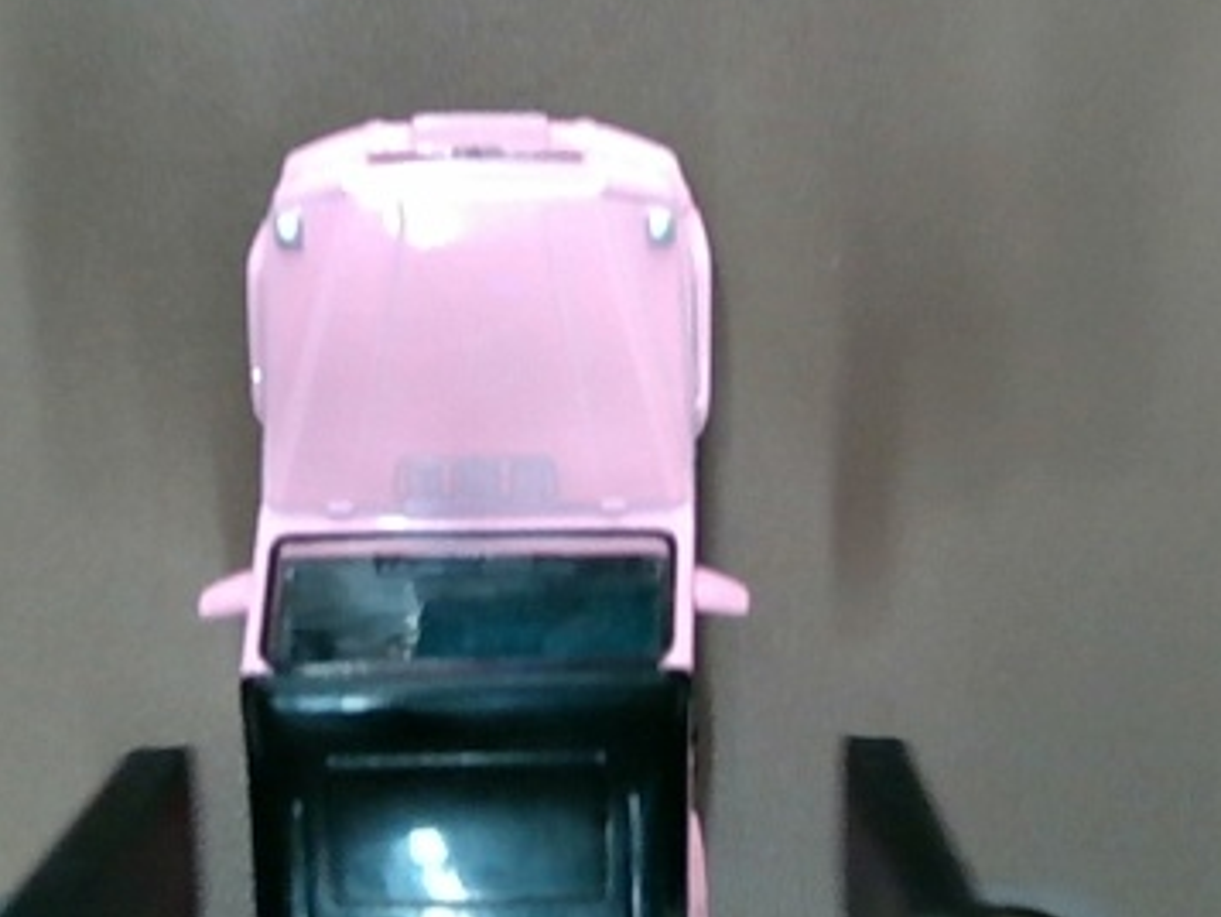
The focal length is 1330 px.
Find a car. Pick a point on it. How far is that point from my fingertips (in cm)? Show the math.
Where the fingertips would meet: pixel (522, 790), depth: about 16.4 cm
Car: pixel (477, 583), depth: about 12.9 cm
Forward = object depth - fingertip depth = 12.9 - 16.4 = -3.5 cm
Right of the fingertips: about -0.2 cm
Down from the fingertips: about -3.4 cm
Distance = sqrt(forward^2 + right^2 + down^2) = sqrt((-3.5)^2 + (-0.2)^2 + (-3.4)^2) = 4.9 cm
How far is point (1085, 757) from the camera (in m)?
0.175
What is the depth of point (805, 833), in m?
0.176
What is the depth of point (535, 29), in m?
0.158
